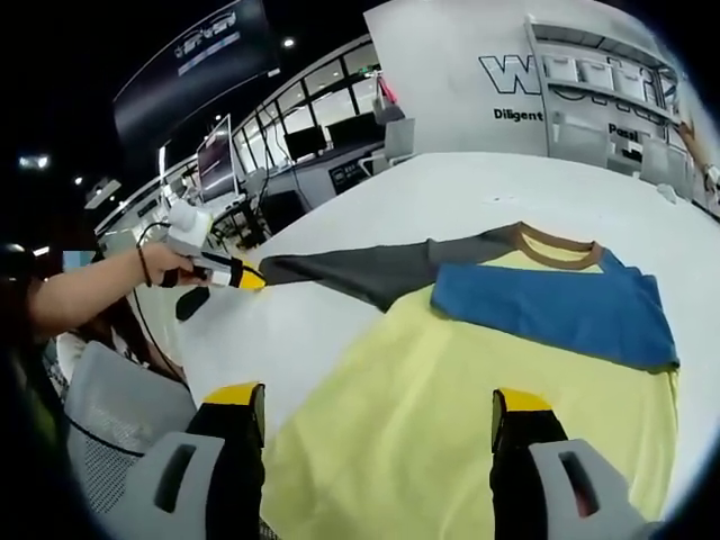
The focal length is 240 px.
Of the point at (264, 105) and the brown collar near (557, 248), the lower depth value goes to the brown collar near (557, 248).
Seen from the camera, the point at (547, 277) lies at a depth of 22 cm.
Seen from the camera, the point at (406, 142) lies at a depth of 188 cm.
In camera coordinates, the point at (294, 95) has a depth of 339 cm.
